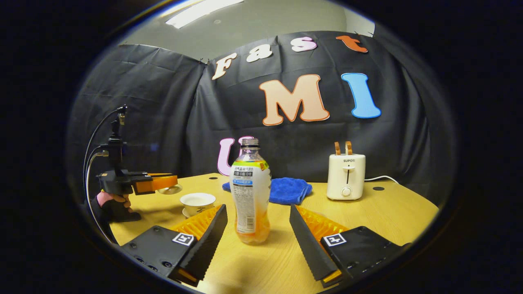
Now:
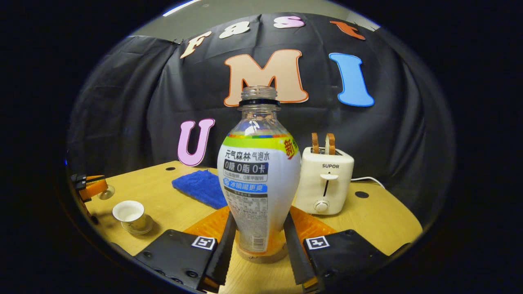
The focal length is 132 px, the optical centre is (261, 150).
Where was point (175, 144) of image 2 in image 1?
[215, 158]
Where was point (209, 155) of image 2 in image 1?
hidden
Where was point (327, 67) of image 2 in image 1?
[341, 87]
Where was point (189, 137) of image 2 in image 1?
[229, 152]
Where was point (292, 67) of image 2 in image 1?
[314, 90]
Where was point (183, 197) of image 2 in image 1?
hidden
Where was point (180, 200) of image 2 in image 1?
hidden
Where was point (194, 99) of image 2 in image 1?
[232, 119]
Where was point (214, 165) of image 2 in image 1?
hidden
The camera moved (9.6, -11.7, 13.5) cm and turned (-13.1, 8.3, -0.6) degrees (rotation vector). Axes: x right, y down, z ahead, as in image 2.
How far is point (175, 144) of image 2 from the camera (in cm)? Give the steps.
In image 1: (215, 158)
Lens distortion: too large to triangulate
Depth by eye ~ 91.5 cm
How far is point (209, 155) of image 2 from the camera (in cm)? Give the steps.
In image 1: hidden, so can't triangulate
Depth by eye ~ 79.9 cm
